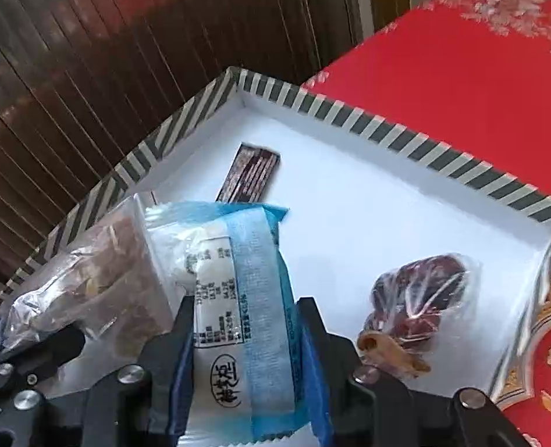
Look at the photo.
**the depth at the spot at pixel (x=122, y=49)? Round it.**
That's 14 inches.

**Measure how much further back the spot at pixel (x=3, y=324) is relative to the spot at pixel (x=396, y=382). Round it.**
Close to 2 inches.

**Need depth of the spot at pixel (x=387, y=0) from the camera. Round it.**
Roughly 21 inches.

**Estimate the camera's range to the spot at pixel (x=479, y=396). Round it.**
3 inches, roughly.

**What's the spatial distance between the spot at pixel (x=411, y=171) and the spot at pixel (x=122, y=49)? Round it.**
About 13 inches, straight-line.

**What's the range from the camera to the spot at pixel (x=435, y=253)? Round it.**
It's roughly 7 inches from the lens.

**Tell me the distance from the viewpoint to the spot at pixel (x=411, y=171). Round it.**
Maybe 7 inches.

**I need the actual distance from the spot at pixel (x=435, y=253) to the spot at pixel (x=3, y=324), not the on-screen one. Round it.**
Estimated: 8 inches.

